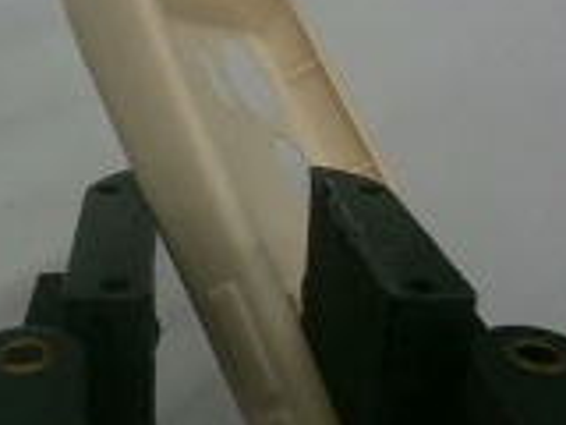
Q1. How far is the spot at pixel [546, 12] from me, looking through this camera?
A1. about 34.1 centimetres

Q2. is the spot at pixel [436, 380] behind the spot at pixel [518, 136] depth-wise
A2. nope

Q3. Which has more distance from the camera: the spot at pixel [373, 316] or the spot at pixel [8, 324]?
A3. the spot at pixel [8, 324]

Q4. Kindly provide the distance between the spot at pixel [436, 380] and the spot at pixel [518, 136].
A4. about 23.8 centimetres

